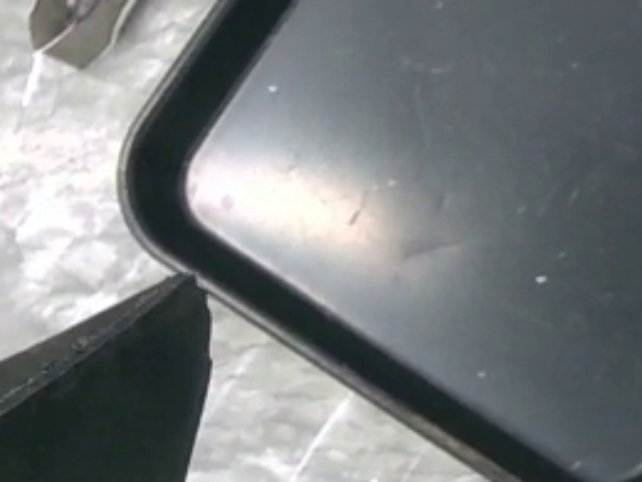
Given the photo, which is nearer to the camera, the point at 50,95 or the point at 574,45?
the point at 574,45

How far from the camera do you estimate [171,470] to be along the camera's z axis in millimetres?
143

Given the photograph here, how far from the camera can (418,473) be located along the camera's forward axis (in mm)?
358

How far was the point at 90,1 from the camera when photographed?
1.348ft

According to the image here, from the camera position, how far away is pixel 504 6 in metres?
0.37

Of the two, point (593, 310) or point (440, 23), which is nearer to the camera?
point (593, 310)

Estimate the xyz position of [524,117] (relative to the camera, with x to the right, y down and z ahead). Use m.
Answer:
(0.078, -0.047, 0.365)

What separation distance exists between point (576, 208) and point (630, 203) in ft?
0.07

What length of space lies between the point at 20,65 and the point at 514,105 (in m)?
0.20

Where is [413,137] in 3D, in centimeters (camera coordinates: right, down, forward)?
(3.6, -4.0, 37.4)

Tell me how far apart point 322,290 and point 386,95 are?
0.259 ft

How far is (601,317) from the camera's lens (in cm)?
34.9

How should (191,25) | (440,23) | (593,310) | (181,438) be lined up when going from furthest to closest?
1. (191,25)
2. (440,23)
3. (593,310)
4. (181,438)

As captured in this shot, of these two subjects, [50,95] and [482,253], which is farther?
[50,95]

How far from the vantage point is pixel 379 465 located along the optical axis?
0.36 metres

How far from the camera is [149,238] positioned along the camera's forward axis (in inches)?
14.57

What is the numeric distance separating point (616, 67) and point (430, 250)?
10.0 centimetres

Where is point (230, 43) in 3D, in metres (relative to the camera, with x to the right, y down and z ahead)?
(-0.034, -0.076, 0.382)

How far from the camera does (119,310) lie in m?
0.14

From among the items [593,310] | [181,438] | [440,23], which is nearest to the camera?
[181,438]

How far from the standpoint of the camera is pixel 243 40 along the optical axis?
0.38m

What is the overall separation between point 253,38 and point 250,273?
0.09m
